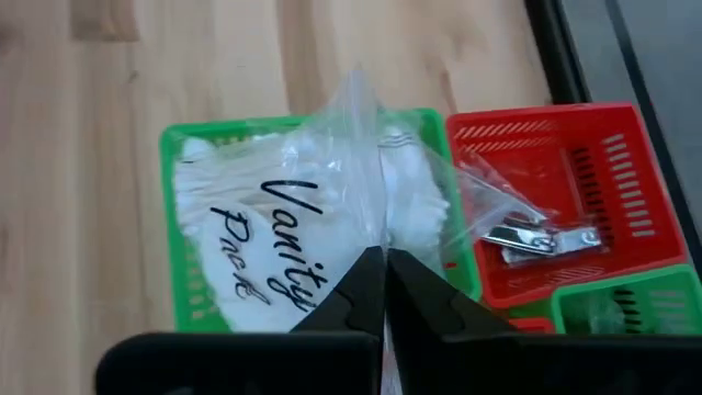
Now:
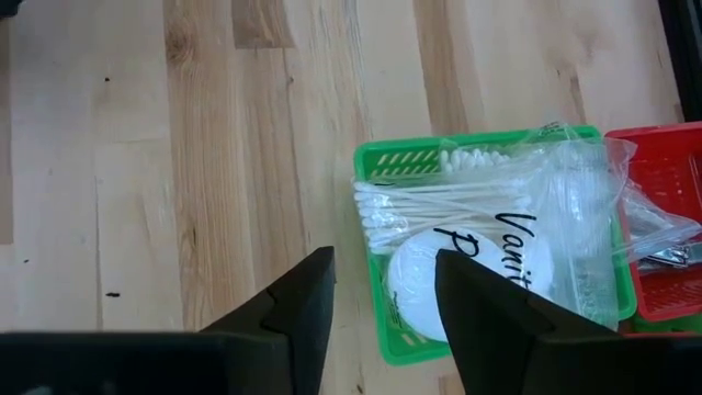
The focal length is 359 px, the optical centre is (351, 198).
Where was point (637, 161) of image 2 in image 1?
[509, 153]
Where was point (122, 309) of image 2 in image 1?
out of view
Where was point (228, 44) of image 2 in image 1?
[62, 35]
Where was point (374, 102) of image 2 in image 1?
[228, 96]
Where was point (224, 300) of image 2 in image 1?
[36, 311]
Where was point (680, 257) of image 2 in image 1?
[547, 245]
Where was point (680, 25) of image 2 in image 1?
[543, 27]
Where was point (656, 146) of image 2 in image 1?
[517, 132]
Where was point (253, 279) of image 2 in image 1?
[76, 285]
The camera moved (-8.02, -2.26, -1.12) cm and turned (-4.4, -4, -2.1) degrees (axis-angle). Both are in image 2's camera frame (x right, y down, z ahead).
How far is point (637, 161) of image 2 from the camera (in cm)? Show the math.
Match in image 1: (509, 153)
Lens distortion: small
With the camera's turn undone = (509, 153) rotated by (4.4, 4, 2.1) degrees = (544, 129)
Disparity in x = 544 − 637 = -93 px
Pixels from centre = 544 − 351 = 193 px
Depth = (focal length × move right − pixels from centre × move ahead) / disparity = (359 × (-8.02) − 193 × (-1.12)) / (-93) = (-2879.18 − (-216.16)) / (-93) = -2663.02 / (-93) = 28.6 cm
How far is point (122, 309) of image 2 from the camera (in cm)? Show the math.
Match in image 1: out of view, so can't triangulate
Estimated depth ≈ 20.8 cm
